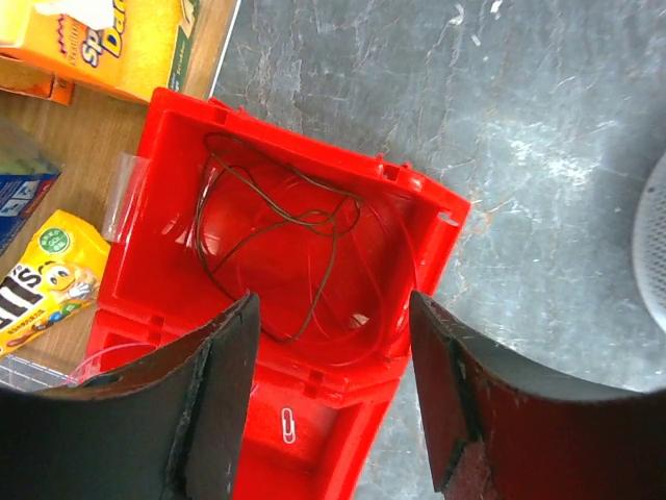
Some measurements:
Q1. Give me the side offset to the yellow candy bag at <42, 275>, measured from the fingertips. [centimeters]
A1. 18 centimeters to the left

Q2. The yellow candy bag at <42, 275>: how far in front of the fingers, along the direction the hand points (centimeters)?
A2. About 7 centimeters

